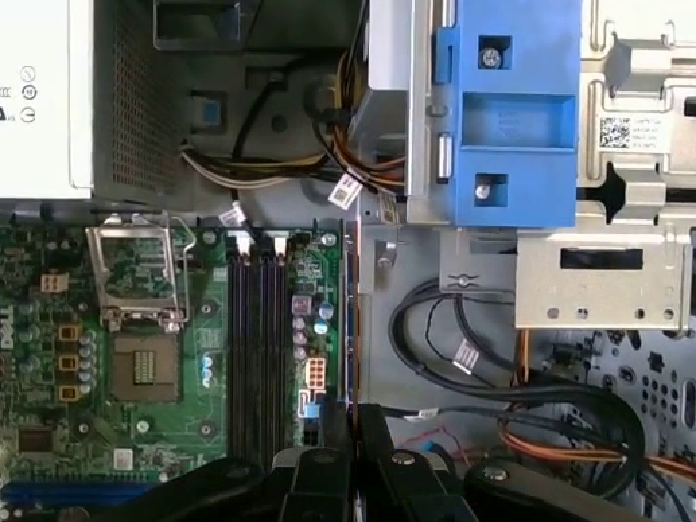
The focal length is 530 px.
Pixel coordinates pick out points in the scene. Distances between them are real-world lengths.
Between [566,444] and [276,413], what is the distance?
185 mm

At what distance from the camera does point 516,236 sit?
19.4 cm

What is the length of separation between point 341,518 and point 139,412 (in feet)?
0.886

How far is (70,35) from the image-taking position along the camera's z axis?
170 mm

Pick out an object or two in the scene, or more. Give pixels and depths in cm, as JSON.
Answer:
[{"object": "drive cage", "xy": [667, 54], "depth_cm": 17.7}]

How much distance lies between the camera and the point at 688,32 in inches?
7.23

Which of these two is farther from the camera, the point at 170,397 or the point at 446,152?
the point at 170,397

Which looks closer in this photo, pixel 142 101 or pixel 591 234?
pixel 591 234

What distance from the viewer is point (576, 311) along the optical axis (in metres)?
0.185

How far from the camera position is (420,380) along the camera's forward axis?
0.345 m

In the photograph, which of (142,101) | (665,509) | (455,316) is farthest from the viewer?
(455,316)

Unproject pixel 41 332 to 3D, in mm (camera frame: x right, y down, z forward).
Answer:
(-187, 44, 311)

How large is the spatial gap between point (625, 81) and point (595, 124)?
16 mm

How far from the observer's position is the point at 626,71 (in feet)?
0.583

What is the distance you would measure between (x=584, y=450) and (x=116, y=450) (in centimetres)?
26.8

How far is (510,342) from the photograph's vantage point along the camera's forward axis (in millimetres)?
337

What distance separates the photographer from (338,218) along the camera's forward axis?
33.1 cm

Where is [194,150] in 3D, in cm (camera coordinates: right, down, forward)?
(-9.0, -6.5, 30.6)
